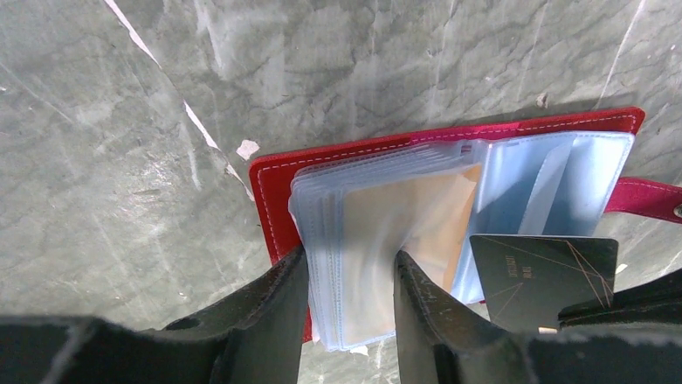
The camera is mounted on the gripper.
### If you kept only the pixel columns with index below width / 2, would the dark card at (x=543, y=273) still be visible?
no

### Relative to the red stitched folding card holder at (x=649, y=198), is the camera's pointing error a rightward one?
no

### Would the red stitched folding card holder at (x=649, y=198) be on the right or left hand side of a person facing the camera head-on?
left

